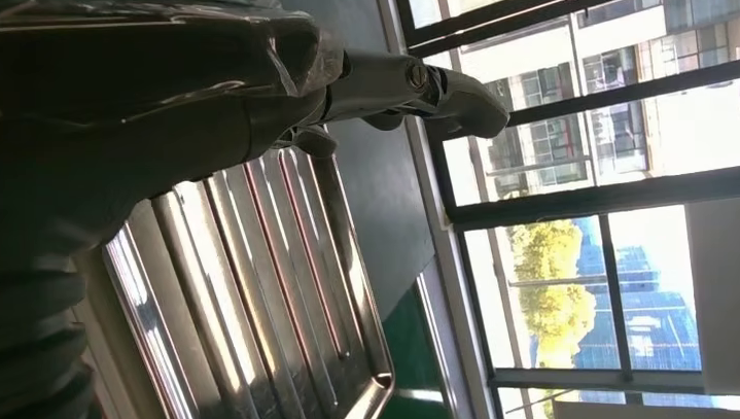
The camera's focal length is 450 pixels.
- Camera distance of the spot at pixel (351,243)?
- 17.7 inches
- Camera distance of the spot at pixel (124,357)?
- 9.4 inches
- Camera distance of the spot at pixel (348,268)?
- 17.7 inches
